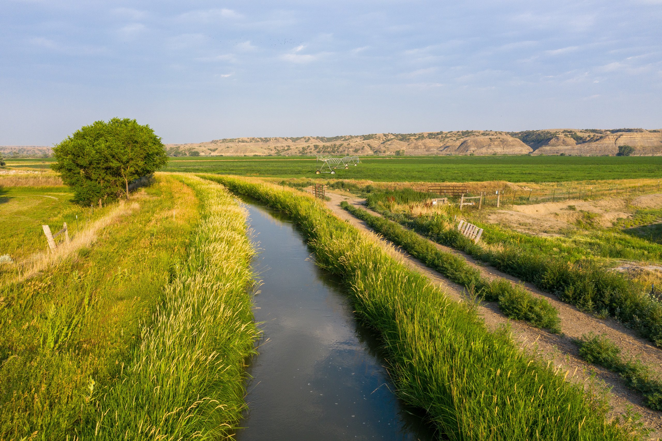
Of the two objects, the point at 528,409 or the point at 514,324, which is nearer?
the point at 528,409

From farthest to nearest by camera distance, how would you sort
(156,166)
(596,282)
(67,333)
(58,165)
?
1. (156,166)
2. (58,165)
3. (596,282)
4. (67,333)

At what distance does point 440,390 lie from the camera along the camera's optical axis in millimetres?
5258

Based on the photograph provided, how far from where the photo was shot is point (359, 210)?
23203 millimetres

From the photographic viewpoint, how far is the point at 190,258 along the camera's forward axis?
9.91 meters

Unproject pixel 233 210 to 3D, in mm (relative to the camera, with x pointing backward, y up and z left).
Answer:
(-18969, 553, 5339)

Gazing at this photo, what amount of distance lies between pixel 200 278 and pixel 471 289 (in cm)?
726

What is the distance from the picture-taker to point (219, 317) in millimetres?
6785

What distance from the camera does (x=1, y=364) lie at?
198 inches

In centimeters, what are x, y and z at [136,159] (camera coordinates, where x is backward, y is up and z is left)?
(-2888, 512, 1620)

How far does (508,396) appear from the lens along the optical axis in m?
4.61

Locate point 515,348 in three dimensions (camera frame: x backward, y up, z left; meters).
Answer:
(-6.06, -2.24, -3.24)

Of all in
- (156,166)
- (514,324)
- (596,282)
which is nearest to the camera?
(514,324)

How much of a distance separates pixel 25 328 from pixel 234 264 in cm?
479

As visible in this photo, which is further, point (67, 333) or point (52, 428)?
point (67, 333)

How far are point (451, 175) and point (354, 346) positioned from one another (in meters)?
65.7

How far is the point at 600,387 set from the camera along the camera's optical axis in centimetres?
551

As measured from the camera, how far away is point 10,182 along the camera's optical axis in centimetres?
3578

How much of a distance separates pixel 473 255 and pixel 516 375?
922cm

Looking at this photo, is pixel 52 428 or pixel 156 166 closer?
pixel 52 428

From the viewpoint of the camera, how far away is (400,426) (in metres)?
5.50

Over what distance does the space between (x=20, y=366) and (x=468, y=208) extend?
1013 inches

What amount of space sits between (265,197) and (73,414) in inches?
1071
